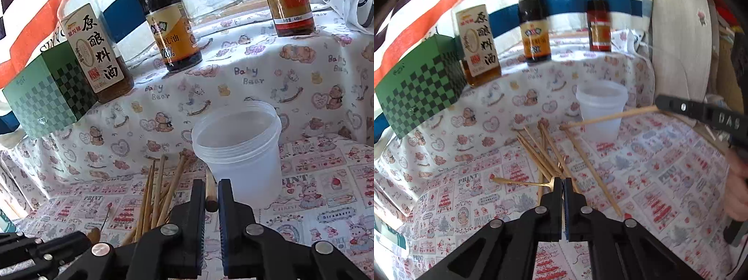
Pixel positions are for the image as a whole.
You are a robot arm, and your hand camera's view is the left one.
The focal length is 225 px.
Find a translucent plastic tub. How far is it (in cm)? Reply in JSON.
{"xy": [239, 153], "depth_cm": 20.4}
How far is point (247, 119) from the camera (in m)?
0.269
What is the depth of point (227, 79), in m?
0.297
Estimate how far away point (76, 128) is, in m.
0.360
